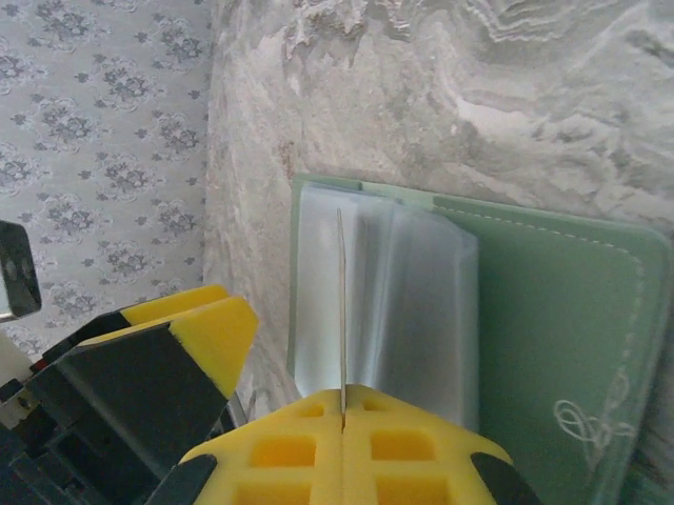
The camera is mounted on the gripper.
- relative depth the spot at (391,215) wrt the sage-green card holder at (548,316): 32mm.
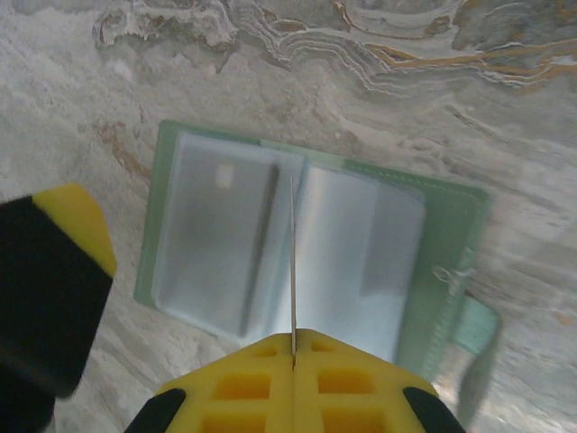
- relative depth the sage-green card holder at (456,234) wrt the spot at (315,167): -22mm.
